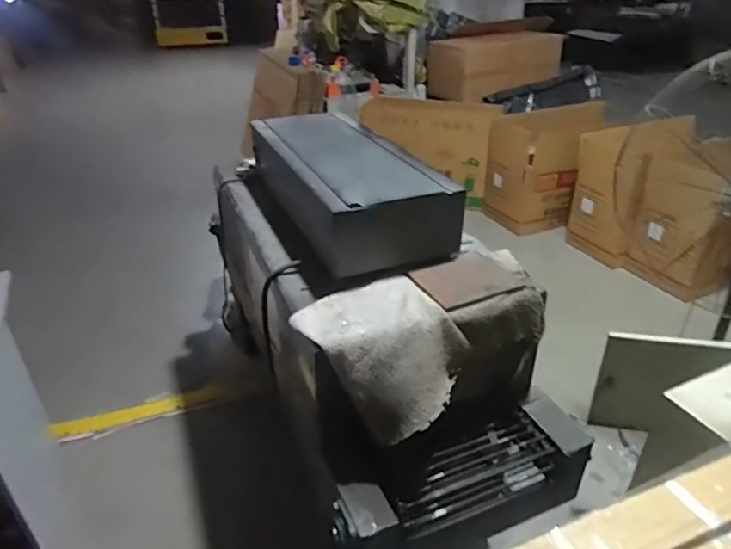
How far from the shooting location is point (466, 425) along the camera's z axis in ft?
3.797

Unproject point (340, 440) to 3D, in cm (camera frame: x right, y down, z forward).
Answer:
(-4.8, 32.7, 103.3)

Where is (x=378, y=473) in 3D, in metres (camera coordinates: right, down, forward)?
(0.027, 0.399, 1.048)

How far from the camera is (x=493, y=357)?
3.657 feet

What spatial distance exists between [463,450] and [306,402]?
44.6 centimetres

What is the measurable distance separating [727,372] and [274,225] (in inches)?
47.97

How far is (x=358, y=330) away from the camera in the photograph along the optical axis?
101.1cm

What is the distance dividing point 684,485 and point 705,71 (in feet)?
3.692

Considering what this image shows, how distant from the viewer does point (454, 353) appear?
107.6 cm

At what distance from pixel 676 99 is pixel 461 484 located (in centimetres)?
128.2

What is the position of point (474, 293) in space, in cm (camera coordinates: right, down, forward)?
(23.4, 4.0, 112.4)

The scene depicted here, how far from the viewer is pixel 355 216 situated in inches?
43.54

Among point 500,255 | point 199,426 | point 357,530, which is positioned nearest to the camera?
point 357,530

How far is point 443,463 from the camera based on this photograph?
1.116m

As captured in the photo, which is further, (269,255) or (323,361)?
(269,255)

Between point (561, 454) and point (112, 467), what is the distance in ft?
5.774

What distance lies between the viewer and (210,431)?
2.212 meters

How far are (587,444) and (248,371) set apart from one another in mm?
1404

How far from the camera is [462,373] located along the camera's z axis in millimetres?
1094

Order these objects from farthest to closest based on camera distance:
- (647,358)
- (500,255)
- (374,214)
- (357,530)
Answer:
1. (647,358)
2. (500,255)
3. (374,214)
4. (357,530)

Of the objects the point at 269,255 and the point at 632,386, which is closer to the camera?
the point at 269,255

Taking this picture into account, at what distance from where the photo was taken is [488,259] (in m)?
1.258

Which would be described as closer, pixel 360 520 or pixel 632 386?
pixel 360 520
